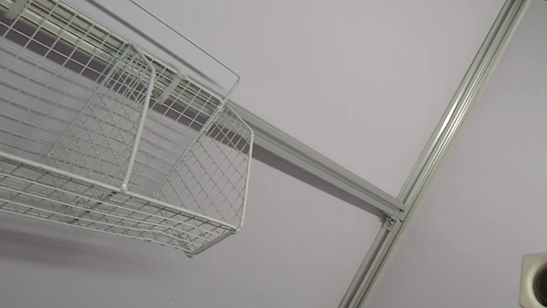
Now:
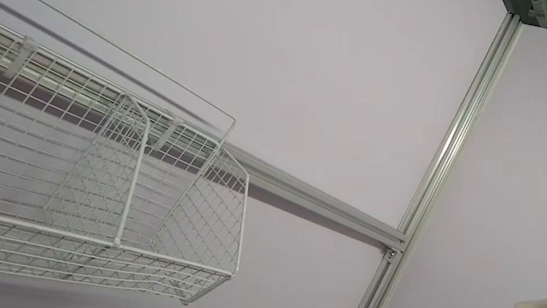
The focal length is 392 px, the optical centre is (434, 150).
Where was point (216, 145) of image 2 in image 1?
[219, 102]
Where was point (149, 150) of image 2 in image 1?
[153, 103]
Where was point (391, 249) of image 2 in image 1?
[390, 218]
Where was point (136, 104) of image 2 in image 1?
[140, 55]
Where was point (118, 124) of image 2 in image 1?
[122, 74]
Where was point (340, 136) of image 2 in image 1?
[343, 101]
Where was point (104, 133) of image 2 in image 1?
[107, 83]
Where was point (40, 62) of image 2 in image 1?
[42, 4]
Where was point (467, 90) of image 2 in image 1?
[471, 62]
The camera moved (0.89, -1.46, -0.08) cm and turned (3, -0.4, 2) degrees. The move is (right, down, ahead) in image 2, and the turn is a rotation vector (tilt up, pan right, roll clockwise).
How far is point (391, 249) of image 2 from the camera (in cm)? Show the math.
In image 1: (390, 218)
Lens distortion: small, but non-square pixels can throw off triangulation
Depth ≈ 81.2 cm
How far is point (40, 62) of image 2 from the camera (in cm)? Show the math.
In image 1: (42, 4)
Lens distortion: small, but non-square pixels can throw off triangulation
Depth ≈ 33.0 cm
